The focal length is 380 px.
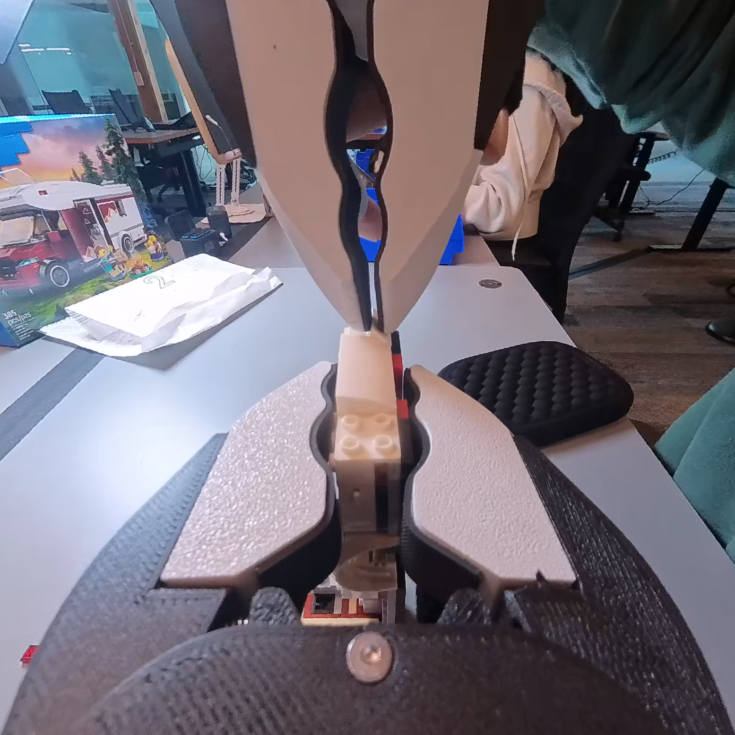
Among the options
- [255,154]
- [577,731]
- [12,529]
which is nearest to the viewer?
[577,731]

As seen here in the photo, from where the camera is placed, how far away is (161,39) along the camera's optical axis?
484.1 centimetres

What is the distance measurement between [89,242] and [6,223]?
91mm

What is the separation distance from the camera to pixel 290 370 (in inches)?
16.97

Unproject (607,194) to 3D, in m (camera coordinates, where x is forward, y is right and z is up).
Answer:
(3.522, 2.163, 1.529)

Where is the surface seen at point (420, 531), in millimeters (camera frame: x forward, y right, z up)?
(69, 10, -31)

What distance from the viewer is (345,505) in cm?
9.7

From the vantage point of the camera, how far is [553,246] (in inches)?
41.12

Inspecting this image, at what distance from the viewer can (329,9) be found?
97 mm

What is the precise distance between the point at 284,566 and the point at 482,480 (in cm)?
4.3

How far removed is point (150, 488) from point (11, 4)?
22.93 inches

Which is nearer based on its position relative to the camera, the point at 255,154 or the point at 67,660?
the point at 67,660

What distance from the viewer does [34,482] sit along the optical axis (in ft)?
1.009

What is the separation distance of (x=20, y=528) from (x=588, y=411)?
0.460m

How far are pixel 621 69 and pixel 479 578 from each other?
1.009ft

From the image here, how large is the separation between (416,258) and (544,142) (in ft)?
3.038

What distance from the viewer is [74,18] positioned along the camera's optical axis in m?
4.352

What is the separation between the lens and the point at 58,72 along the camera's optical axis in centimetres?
433.3

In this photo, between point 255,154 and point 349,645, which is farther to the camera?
point 255,154

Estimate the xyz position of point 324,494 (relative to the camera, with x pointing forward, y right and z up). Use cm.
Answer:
(7.6, -0.9, -2.6)

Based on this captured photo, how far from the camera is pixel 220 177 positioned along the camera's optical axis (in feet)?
3.448

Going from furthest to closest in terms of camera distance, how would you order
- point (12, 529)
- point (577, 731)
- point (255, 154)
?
point (12, 529), point (255, 154), point (577, 731)
